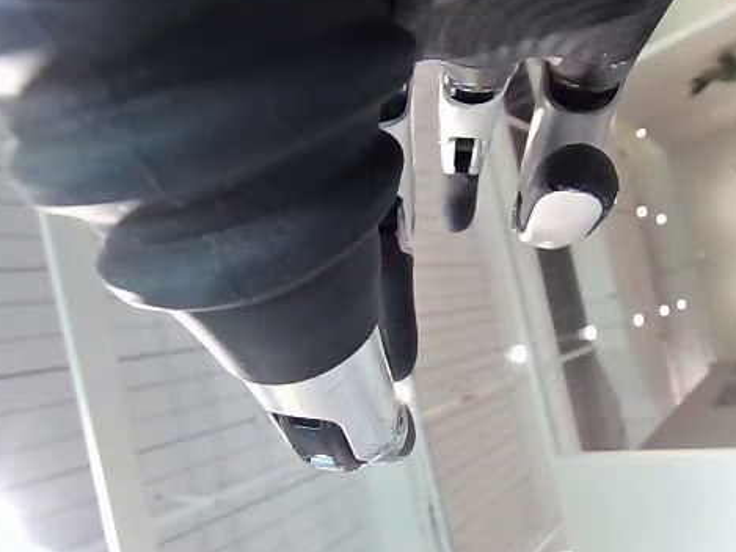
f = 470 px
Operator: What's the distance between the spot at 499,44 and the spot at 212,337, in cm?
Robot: Around 5.9 cm.
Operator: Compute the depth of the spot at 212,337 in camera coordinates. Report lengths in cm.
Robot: 6.5 cm or so.
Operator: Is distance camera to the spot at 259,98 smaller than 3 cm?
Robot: nope
